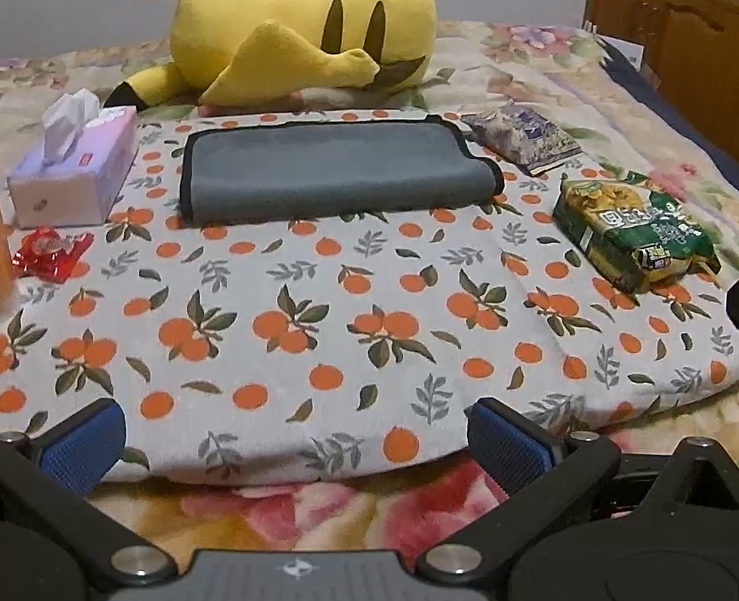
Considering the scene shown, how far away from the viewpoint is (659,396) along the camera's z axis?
0.348 m

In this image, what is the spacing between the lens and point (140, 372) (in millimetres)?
317

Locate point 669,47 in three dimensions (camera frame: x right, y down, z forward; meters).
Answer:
(1.017, -0.800, 1.403)

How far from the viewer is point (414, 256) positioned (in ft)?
1.423

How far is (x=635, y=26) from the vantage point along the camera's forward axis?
1.541 metres

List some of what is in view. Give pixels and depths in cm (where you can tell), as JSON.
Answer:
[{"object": "purple packet", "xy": [521, 135], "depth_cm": 58.1}, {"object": "yellow plush toy", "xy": [296, 21]}, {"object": "green snack bag", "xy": [636, 232], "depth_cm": 42.5}, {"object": "red wrapper", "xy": [52, 250], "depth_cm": 37.9}, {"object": "orange-print cloth", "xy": [296, 329], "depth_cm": 36.0}, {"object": "grey towel", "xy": [331, 171], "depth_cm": 49.5}]

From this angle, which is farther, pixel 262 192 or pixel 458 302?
pixel 262 192

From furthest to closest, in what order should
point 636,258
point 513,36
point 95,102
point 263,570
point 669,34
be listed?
point 669,34 > point 513,36 > point 95,102 > point 636,258 > point 263,570

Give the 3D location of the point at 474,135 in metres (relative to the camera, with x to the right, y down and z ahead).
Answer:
(0.135, -0.203, 0.637)

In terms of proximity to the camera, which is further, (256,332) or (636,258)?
(636,258)

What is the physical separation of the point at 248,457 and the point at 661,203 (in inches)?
17.91

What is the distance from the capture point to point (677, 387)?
351mm

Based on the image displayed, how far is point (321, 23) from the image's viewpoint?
2.170ft

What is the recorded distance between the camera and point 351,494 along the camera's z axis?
0.965 ft

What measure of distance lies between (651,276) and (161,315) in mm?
398

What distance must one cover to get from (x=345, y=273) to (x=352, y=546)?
0.686 feet

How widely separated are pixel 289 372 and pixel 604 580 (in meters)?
0.288

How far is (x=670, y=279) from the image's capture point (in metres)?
0.449
